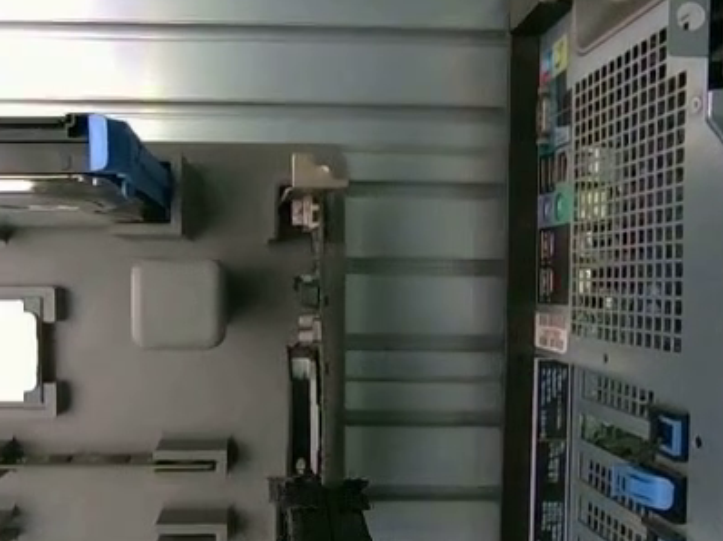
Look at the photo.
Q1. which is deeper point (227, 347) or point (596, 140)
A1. point (227, 347)

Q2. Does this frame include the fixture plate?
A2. Yep.

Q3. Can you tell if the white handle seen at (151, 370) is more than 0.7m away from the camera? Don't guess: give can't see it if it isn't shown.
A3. can't see it

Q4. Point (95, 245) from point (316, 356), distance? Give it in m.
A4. 0.137

